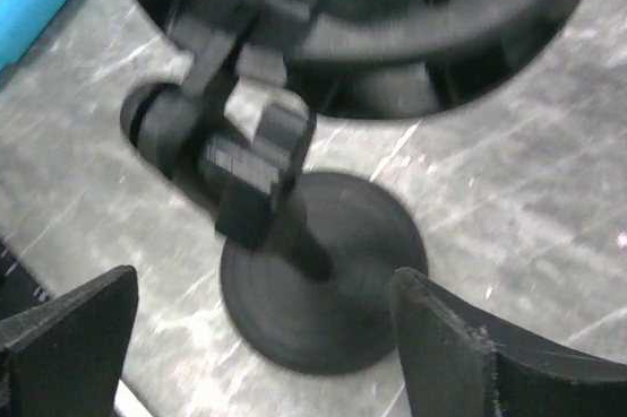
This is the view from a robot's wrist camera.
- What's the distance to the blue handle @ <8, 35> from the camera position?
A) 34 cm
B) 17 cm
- A
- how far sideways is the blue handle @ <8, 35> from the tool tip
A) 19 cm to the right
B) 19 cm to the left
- B
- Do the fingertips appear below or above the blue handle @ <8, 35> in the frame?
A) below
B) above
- A
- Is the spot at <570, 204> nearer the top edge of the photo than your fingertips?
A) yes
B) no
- A
